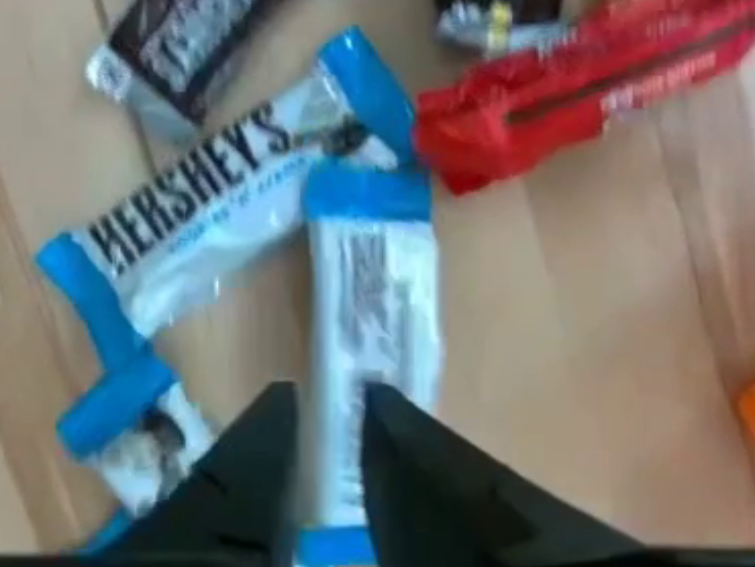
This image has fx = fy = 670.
<question>I need the approach-axis distance from the fingertips to the light blue-and-white bar @ (358, 362). (Unit: inches) Format: JSON</question>
<answer>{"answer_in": 1.6}</answer>
<question>Measure the sideways offset of the light blue-and-white bar @ (358, 362) from the jaws. (Unit: inches) Format: JSON Count left as positive.</question>
<answer>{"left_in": -0.3}</answer>
